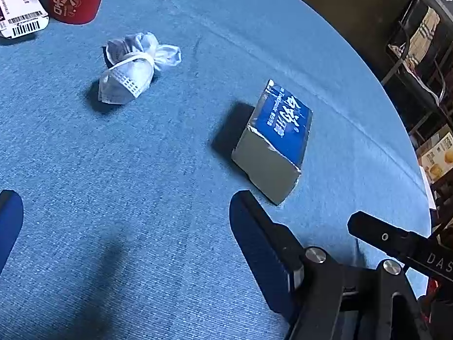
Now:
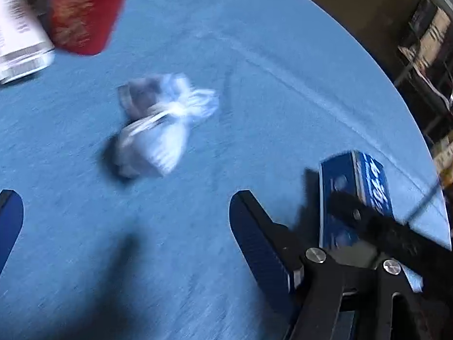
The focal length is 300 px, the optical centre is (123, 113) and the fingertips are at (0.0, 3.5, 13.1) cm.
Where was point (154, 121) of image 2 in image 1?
[125, 62]
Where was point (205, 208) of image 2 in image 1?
[172, 138]
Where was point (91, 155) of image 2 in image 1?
[76, 94]
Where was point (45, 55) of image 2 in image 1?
[43, 19]
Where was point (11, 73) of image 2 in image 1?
[16, 32]
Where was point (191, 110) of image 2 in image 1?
[159, 59]
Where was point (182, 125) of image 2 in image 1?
[149, 66]
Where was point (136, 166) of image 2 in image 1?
[110, 96]
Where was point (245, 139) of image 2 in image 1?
[209, 92]
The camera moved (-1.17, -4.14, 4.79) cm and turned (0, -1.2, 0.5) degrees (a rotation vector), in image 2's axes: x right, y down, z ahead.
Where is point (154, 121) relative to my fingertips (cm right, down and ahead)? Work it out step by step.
In image 1: (125, 62)
Lens distortion: small
With the camera's turn undone = (125, 62) rotated by (0, 1.2, -0.5) degrees = (131, 62)
Parallax in y = 62 - 121 = -59 px
Pixels from centre = 62 - 113 = -51 px
Depth = (focal length * move down - pixels from centre * move ahead) / parallax = (300 * (-4.14) - (-51) * 4.79) / (-59) = (-1242 - (-244.29)) / (-59) = -997.71 / (-59) = 16.9 cm
Right of the camera = (x - centre x) * depth / focal length = (154 - 123) * 16.9 / 300 = 1.7 cm
Down from the camera = (y - centre y) * depth / focal length = (121 - 113) * 16.9 / 300 = 0.5 cm
From the fingertips = (right, down, depth) - fingertips = (1.7, 0.5, 16.9) - (0.0, 3.5, 13.1) = (1.7, -3.0, 3.8) cm
If I closed now, would that point be between the fingertips? no
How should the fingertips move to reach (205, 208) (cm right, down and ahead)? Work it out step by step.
In image 1: (172, 138)
Lens distortion: too large to triangulate
Depth by eye: about 17.9 cm
Right of the camera: about 5.2 cm
Down from the camera: about 6.0 cm
From the fingertips = (right, down, depth) - fingertips = (5.2, 6.0, 17.9) - (0.0, 3.5, 13.1) = (5.2, 2.5, 4.8) cm
If I closed now, would that point be between the fingertips? no
